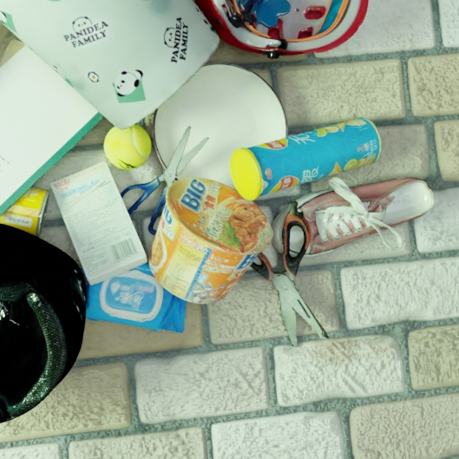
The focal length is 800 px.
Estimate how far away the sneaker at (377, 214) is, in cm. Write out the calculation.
Opposite edges: (273, 225), (434, 203)
Real span across the view ≈ 22.8 cm
Span in the image = √((434 − 273)² + (225 − 203)²) = 162 px
Depth = focal length × real span / span in the image = 800 × 22.8 / 162 = 112.6 cm
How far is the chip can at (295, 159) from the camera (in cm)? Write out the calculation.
Opposite edges: (231, 178), (380, 140)
Real span across the view ≈ 21.2 cm
Span in the image = √((380 − 231)² + (178 − 140)²) = 154 px
Depth = focal length × real span / span in the image = 800 × 21.2 / 154 = 110.1 cm
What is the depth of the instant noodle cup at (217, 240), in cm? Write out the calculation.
Opposite edges: (209, 179), (209, 303)
Real span across the view ≈ 16.6 cm
Span in the image = 303 − 179 = 124 px
Depth = focal length × real span / span in the image = 800 × 16.6 / 124 = 107.1 cm
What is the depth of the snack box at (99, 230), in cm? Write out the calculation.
Opposite edges: (79, 171), (121, 273)
Real span across the view ≈ 15.1 cm
Span in the image = √((121 − 79)² + (273 − 171)²) = 110 px
Depth = focal length × real span / span in the image = 800 × 15.1 / 110 = 109.8 cm
